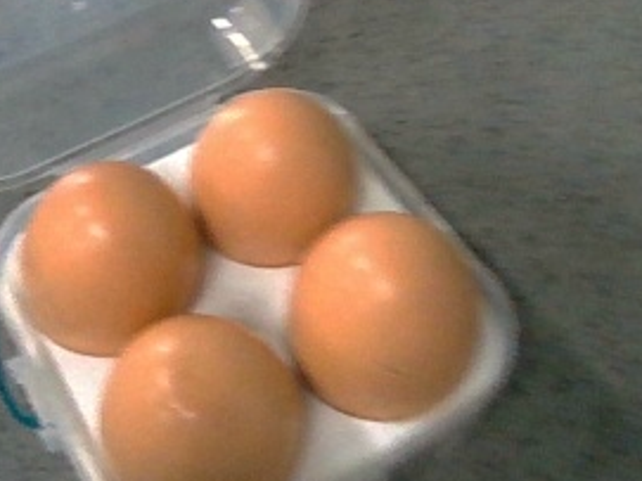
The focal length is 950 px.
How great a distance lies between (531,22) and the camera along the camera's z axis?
32.0cm

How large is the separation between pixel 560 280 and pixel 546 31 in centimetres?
9.7

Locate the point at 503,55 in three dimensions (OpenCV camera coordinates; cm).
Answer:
(5.9, -6.1, 31.1)

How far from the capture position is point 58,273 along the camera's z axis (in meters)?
0.20

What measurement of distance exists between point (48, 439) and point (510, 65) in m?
0.19

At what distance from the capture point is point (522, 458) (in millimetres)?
234

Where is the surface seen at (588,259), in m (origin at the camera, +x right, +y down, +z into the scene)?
(0.071, 0.004, 0.266)

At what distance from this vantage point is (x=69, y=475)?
8.91 inches

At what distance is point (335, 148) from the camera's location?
21.9 cm

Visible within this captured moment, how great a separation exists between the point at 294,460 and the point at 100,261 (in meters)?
0.06

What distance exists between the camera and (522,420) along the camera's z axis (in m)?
0.24

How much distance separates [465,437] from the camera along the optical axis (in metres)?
0.24

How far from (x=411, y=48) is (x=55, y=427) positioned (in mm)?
176

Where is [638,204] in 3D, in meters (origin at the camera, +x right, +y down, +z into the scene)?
(0.088, -0.011, 0.277)

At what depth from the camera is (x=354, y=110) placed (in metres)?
0.30

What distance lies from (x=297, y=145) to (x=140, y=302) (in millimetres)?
49

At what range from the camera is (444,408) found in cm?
20.0
